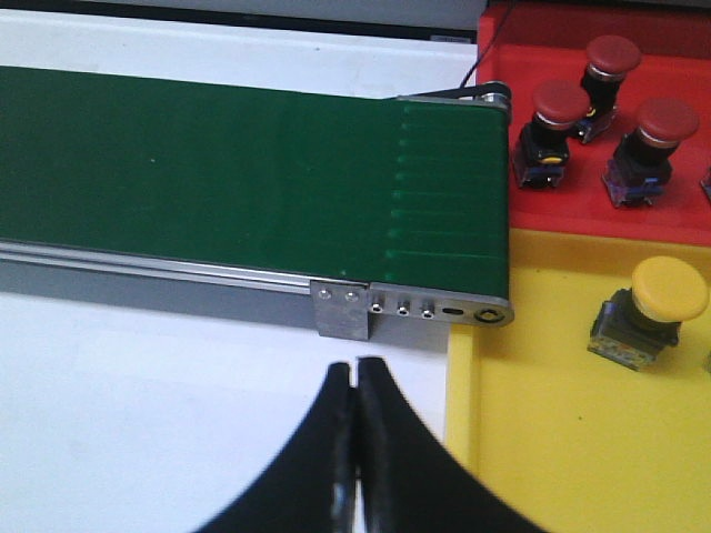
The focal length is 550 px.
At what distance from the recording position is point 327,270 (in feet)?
1.016

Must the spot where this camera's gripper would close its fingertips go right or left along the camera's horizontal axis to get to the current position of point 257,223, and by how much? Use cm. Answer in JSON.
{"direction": "left", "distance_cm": 6.0}

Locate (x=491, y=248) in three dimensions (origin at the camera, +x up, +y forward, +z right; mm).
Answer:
(3, 316, 80)

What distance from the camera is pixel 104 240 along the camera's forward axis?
0.323 metres

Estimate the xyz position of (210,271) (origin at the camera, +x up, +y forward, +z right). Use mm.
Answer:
(-10, 315, -82)

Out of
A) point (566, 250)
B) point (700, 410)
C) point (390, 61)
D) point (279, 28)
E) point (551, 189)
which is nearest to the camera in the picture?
point (700, 410)

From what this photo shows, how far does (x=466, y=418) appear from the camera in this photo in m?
0.300

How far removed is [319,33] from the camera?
54.0 cm

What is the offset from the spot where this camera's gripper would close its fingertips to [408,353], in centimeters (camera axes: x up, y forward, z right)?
(-3.3, 24.1, 3.4)

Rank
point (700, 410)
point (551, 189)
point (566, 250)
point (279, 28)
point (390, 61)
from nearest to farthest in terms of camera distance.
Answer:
1. point (700, 410)
2. point (566, 250)
3. point (551, 189)
4. point (390, 61)
5. point (279, 28)

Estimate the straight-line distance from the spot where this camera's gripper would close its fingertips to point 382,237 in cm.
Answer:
21.0

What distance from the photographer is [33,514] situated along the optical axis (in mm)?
309

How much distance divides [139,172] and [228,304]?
4.11 inches

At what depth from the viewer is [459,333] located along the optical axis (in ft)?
1.074

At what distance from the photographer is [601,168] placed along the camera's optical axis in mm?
437

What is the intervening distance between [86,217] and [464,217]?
0.229 metres

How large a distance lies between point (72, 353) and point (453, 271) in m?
0.252

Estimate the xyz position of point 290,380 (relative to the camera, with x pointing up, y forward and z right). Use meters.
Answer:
(-0.081, 0.348, -0.039)

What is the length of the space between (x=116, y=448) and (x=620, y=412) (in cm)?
30.2

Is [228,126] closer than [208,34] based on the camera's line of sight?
Yes

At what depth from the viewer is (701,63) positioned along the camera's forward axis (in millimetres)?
501

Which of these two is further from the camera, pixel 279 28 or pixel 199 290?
pixel 279 28

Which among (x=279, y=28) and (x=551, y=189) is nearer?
(x=551, y=189)

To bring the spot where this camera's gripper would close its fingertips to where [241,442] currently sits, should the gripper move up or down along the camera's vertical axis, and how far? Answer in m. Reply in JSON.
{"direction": "down", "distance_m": 0.081}

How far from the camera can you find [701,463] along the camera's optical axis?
0.313m

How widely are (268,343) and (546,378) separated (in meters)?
0.179

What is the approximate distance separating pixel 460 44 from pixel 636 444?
0.377 meters
